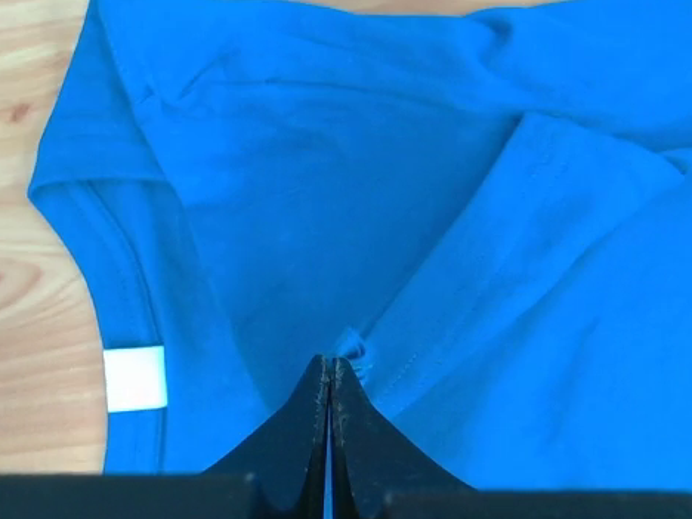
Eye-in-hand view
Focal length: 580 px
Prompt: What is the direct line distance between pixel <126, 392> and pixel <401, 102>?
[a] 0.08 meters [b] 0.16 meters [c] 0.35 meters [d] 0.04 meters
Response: b

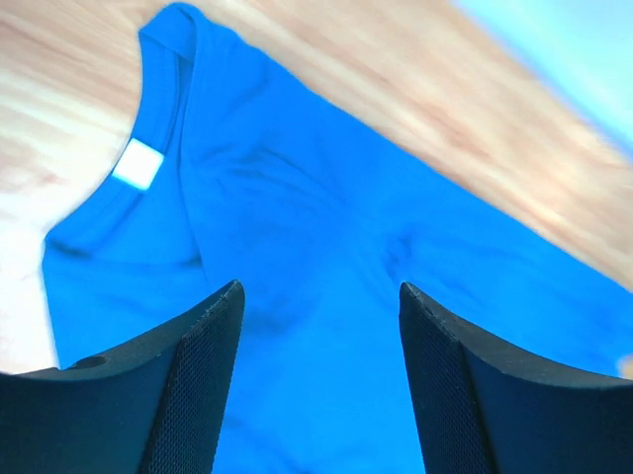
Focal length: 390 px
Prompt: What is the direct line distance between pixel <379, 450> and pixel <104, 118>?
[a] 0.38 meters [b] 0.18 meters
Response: a

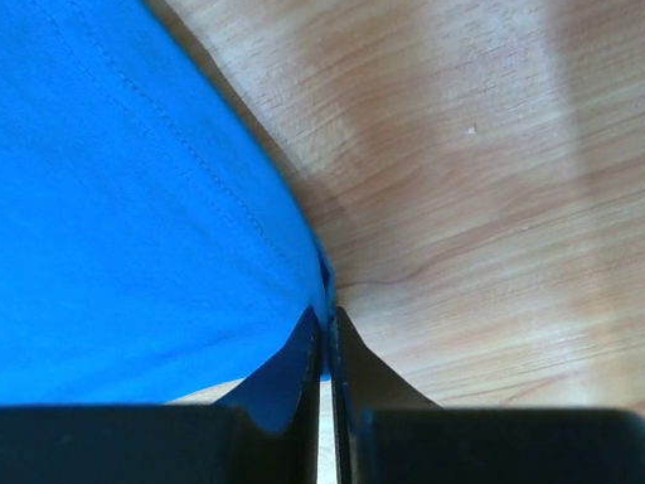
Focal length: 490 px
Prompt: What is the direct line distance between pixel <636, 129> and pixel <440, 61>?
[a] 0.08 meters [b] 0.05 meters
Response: b

